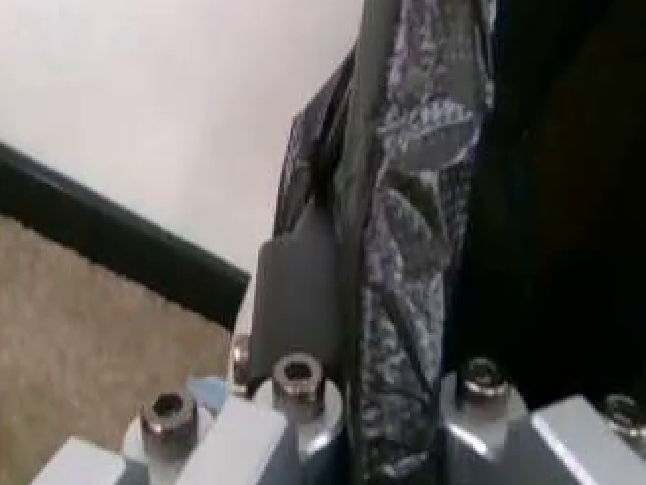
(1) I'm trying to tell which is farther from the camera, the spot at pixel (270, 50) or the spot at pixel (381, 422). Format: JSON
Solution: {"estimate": "spot at pixel (270, 50)"}
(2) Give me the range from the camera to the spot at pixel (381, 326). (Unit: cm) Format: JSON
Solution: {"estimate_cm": 9.1}
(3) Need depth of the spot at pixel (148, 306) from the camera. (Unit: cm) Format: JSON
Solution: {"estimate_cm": 54.2}
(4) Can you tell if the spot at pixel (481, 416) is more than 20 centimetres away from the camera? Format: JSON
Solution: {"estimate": false}
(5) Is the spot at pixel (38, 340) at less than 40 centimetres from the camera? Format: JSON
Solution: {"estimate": false}
